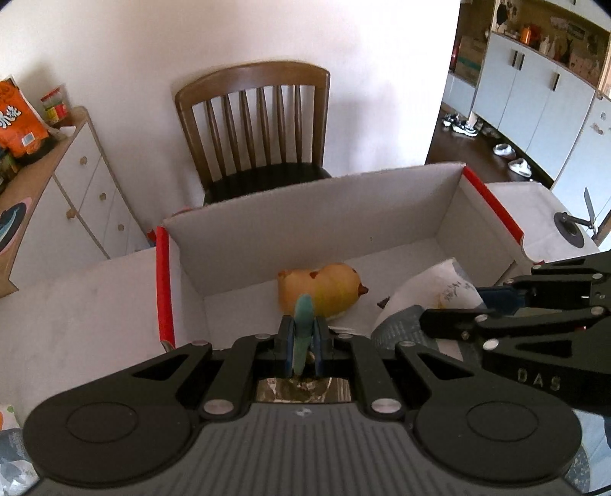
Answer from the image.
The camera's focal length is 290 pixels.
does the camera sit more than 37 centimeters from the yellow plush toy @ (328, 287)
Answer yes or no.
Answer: No
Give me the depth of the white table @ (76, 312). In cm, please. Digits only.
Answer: 24.8
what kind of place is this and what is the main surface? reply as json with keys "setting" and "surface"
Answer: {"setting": "indoor room in a home", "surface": "white table"}
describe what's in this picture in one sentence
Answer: a black gripper is held over an open white box with red edges that has a yellow-orange toy-like thing and a packet in it, with a wooden chair behind.
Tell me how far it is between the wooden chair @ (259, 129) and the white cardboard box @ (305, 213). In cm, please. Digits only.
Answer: 61.1
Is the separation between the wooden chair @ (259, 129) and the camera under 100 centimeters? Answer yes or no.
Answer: Yes
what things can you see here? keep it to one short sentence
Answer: there's a black gripper, an open box, a yellow-orange toy-like thing, a packet, a chair, some cabinets and a few shoes.
